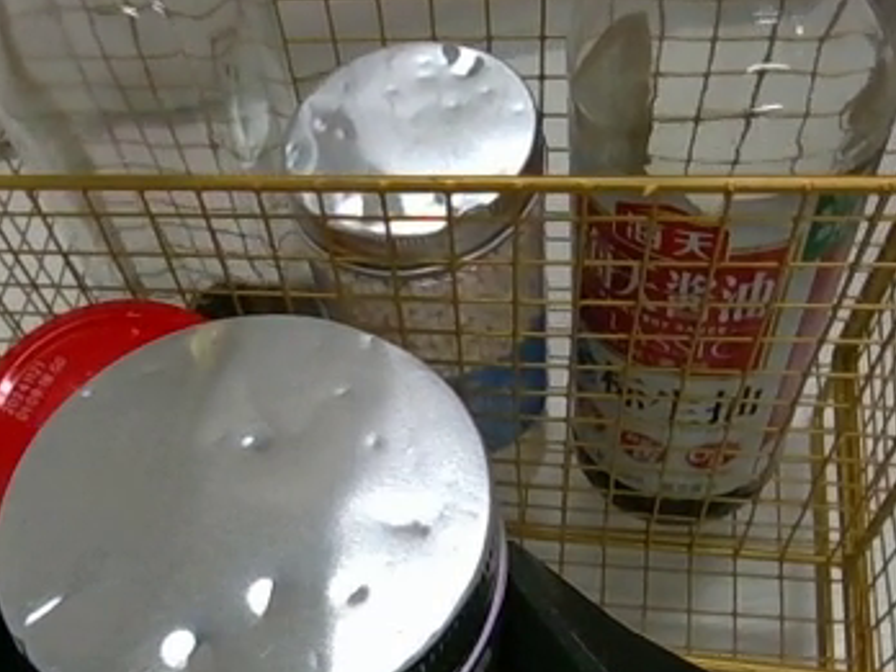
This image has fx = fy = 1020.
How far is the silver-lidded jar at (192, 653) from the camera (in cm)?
10.8
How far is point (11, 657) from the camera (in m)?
0.12
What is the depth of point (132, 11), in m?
0.20
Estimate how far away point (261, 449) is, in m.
0.11
